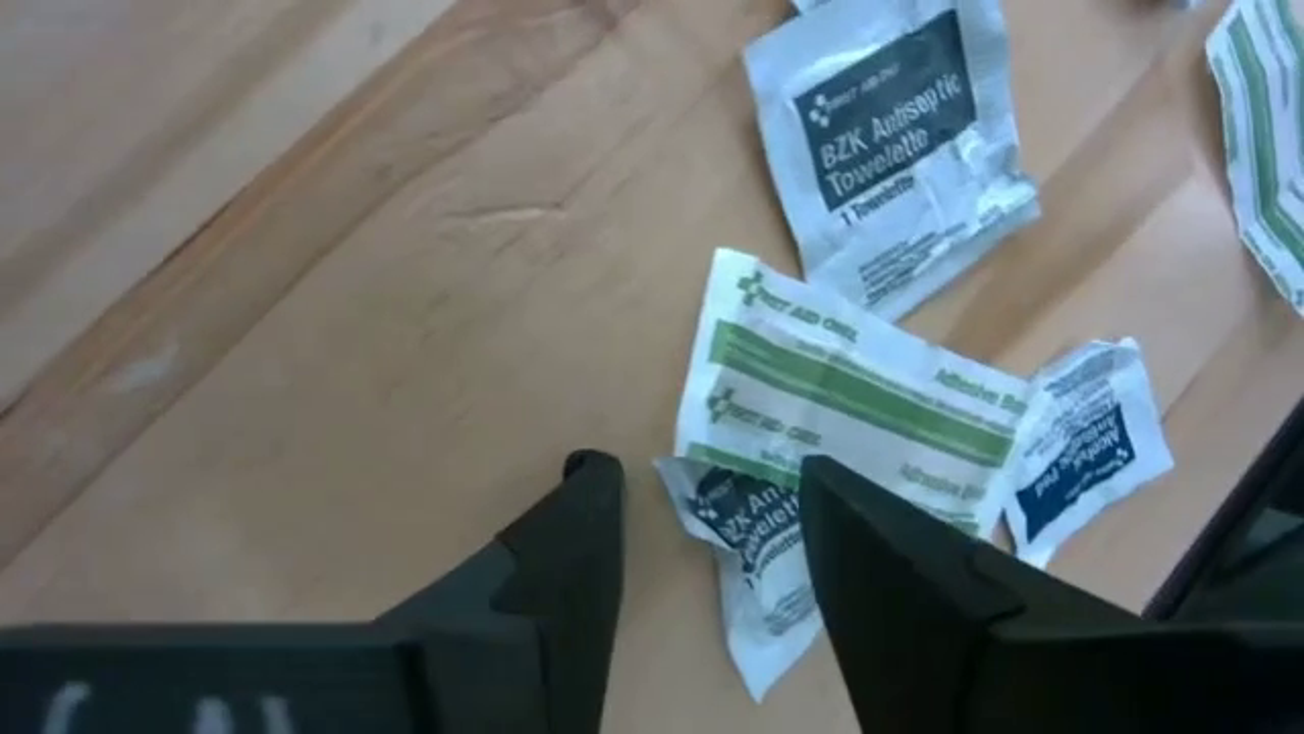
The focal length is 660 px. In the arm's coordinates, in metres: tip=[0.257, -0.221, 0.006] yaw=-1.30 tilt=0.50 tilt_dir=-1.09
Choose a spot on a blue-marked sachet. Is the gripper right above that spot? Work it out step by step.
Blue-marked sachet: at (744, 535)
Going straight down, the gripper lands at: (715, 486)
Error right in the image ≈ 0.007 m
Error up in the image ≈ -0.010 m
Image right, in the arm's axes = (cos(yaw), sin(yaw)) = (cos(-1.30), sin(-1.30)) = (0.267, -0.964)
Image up, in the arm's axes = (-sin(yaw), cos(yaw)) = (0.964, 0.267)
Move = error right × image right + error up × image up = 0.007 × (0.267, -0.964) + (-0.010) × (0.964, 0.267) = (-0.008, -0.009) m
Goal = tip + move = (0.257, -0.221) + (-0.008, -0.009) = (0.249, -0.230) m
Length of the move = √((-0.008)² + (-0.009)²) = 0.012 m
Lined up (within 0.02 m)? 0.012 < 0.02, so yes
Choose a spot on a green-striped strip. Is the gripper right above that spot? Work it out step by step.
Green-striped strip: at (856, 394)
Going straight down, the gripper lands at: (715, 486)
Error right in the image ≈ 0.028 m
Error up in the image ≈ 0.013 m
Image right, in the arm's axes = (cos(yaw), sin(yaw)) = (cos(-1.30), sin(-1.30)) = (0.267, -0.964)
Image up, in the arm's axes = (-sin(yaw), cos(yaw)) = (0.964, 0.267)
Move = error right × image right + error up × image up = 0.028 × (0.267, -0.964) + 0.013 × (0.964, 0.267) = (0.020, -0.024) m
Goal = tip + move = (0.257, -0.221) + (0.020, -0.024) = (0.277, -0.245) m
Length of the move = √(0.020² + (-0.024)²) = 0.031 m
Lined up (within 0.02 m)? 0.031 ≥ 0.02, so no
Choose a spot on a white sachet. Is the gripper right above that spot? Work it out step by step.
White sachet: at (895, 127)
Going straight down, the gripper lands at: (715, 486)
Error right in the image ≈ 0.032 m
Error up in the image ≈ 0.058 m
Image right, in the arm's axes = (cos(yaw), sin(yaw)) = (cos(-1.30), sin(-1.30)) = (0.267, -0.964)
Image up, in the arm's axes = (-sin(yaw), cos(yaw)) = (0.964, 0.267)
Move = error right × image right + error up × image up = 0.032 × (0.267, -0.964) + 0.058 × (0.964, 0.267) = (0.064, -0.015) m
Goal = tip + move = (0.257, -0.221) + (0.064, -0.015) = (0.321, -0.236) m
Length of the move = √(0.064² + (-0.015)²) = 0.066 m
Lined up (within 0.02 m)? 0.066 ≥ 0.02, so no
